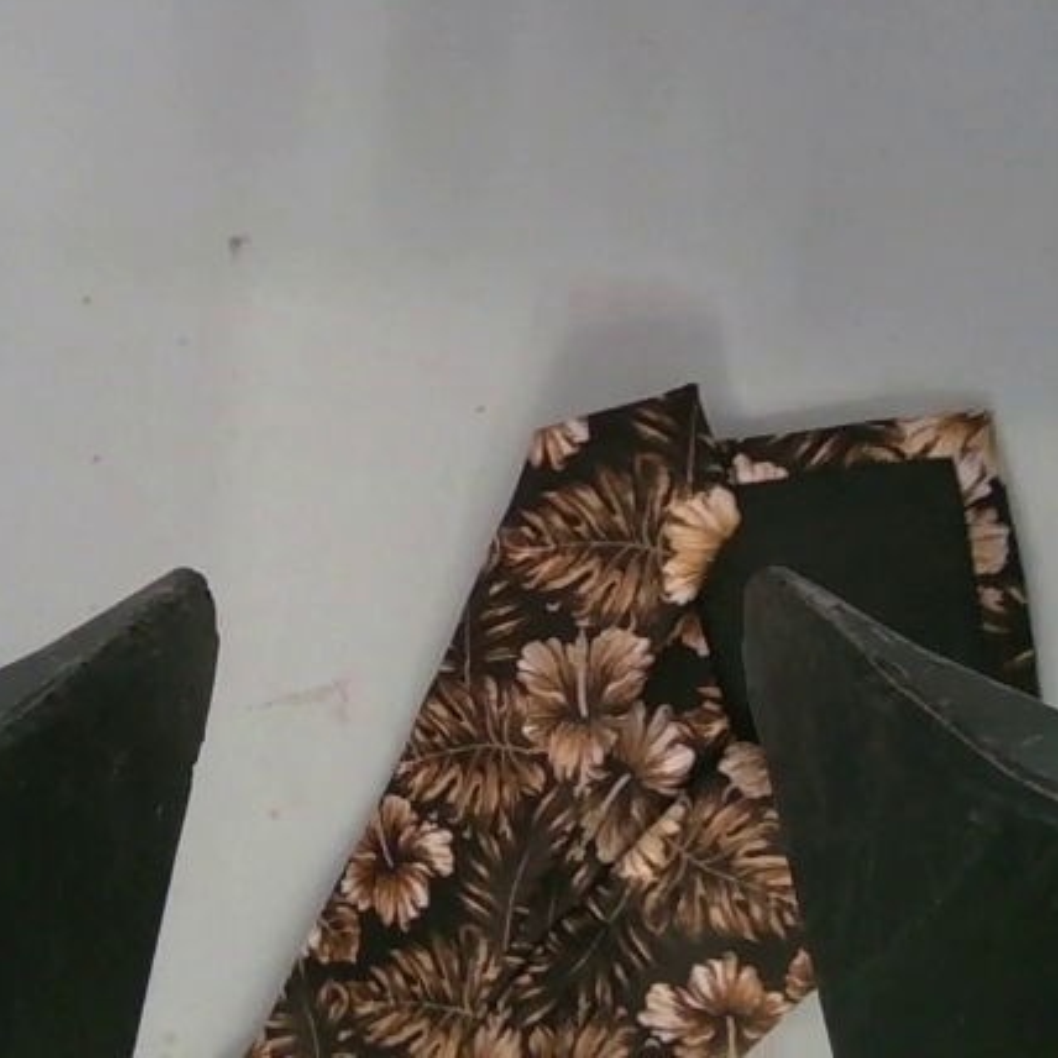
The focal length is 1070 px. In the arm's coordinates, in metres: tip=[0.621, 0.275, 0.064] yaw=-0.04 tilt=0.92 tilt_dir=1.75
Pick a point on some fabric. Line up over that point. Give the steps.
Fabric: pixel (559, 910)
Where the gripper would land: (532, 570)
Gap right in the image ≈ 0.002 m
Gap up in the image ≈ -0.065 m
Image right, in the arm's axes = (cos(yaw), sin(yaw)) = (cos(-0.04), sin(-0.04)) = (0.999, -0.040)
Image up, in the arm's axes = (-sin(yaw), cos(yaw)) = (0.040, 0.999)
Move = gap right * image right + gap up * image up = 0.002 * (0.999, -0.040) + (-0.065) * (0.040, 0.999) = (-0.001, -0.065) m
New position = tip + move = (0.621, 0.275) + (-0.001, -0.065) = (0.620, 0.210) m
Distance to move = sqrt((-0.001)^2 + (-0.065)^2) = 0.065 m
Lined up already (within 0.02 m)? 0.065 >= 0.02, so no
